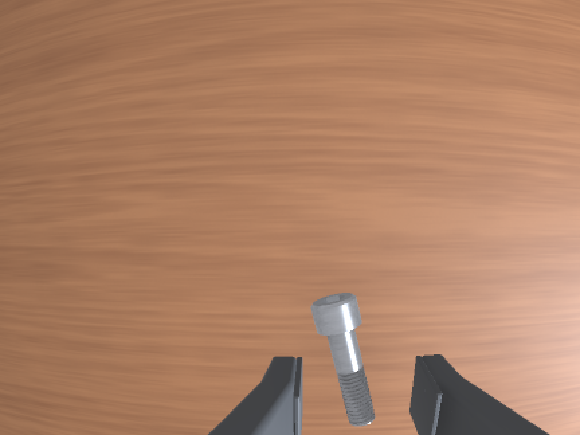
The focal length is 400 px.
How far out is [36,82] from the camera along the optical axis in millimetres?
173

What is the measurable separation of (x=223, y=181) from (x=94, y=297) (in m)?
0.084

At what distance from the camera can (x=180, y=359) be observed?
0.554 ft

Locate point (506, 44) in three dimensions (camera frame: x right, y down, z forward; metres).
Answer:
(0.099, -0.082, 0.154)

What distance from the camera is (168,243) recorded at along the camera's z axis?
168mm

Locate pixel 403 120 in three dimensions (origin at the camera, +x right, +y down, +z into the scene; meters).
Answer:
(0.047, -0.041, 0.159)

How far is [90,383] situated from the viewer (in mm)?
174

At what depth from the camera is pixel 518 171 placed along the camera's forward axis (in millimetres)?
155

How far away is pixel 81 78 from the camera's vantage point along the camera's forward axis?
0.171 m

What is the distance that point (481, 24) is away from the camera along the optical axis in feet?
0.507

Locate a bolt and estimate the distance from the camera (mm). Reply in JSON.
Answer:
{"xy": [345, 352], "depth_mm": 147}

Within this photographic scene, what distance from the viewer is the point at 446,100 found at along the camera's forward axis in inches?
6.18
